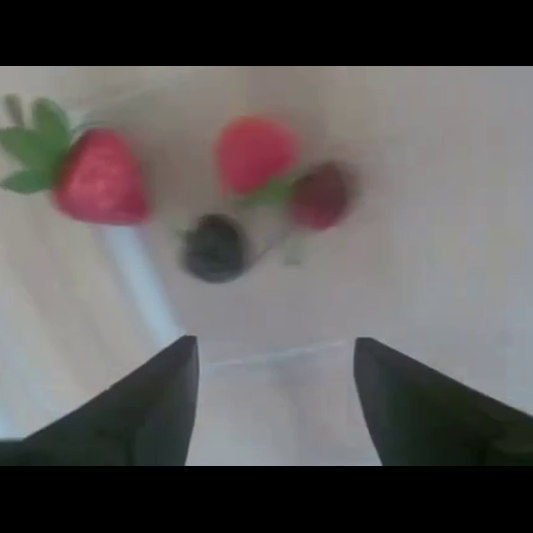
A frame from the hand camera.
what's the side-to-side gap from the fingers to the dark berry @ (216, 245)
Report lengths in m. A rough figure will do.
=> My estimate is 0.02 metres left.
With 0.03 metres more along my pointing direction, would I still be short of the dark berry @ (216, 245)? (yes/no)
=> Yes
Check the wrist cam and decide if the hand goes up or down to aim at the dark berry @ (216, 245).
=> Up from the camera's view.
